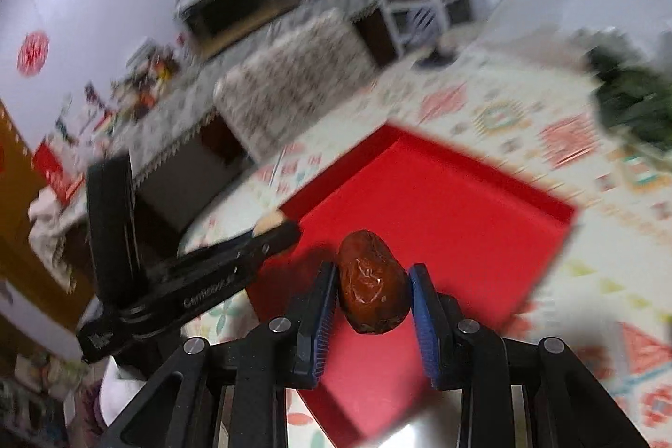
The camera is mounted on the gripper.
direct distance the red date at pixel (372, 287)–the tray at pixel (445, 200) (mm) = 180
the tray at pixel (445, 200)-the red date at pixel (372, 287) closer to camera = red date
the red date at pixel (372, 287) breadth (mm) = 27
